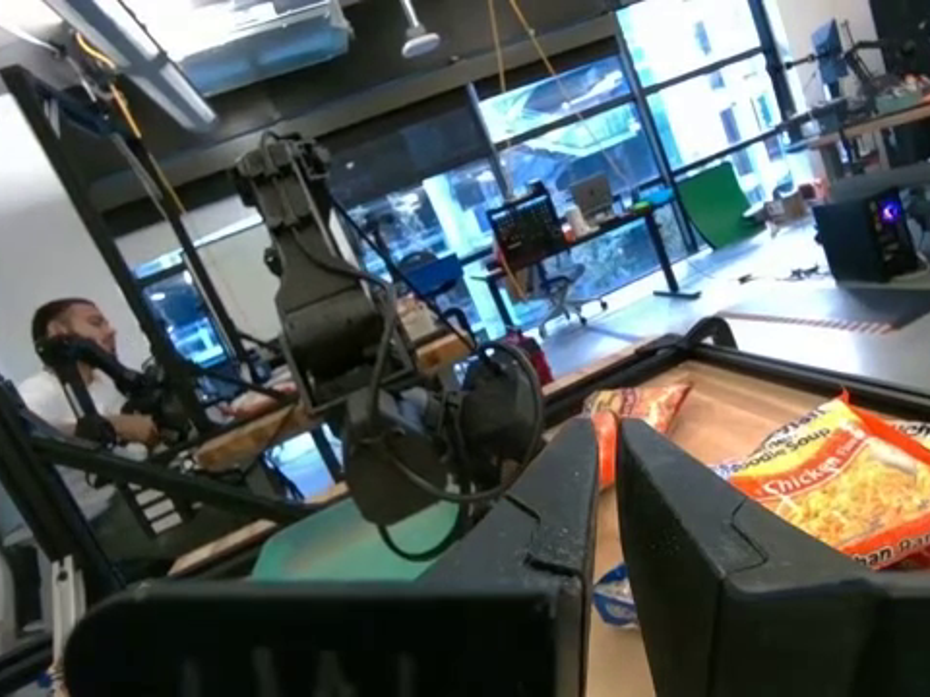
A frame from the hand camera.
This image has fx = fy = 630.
(1) Is the orange maruchan noodle packet at pixel column 855, row 483 to the gripper's left or to its right?
Solution: right
(2) What depth would a depth sensor at the camera report for the orange maruchan noodle packet at pixel column 855, row 483? Give it in centimeters.
Solution: 35.7
(3) How far above or below the gripper's pointing line does the orange maruchan noodle packet at pixel column 855, row 483 sit in the in-hand camera? Give it in centimeters. Use signs: + is up.
Solution: -14.1
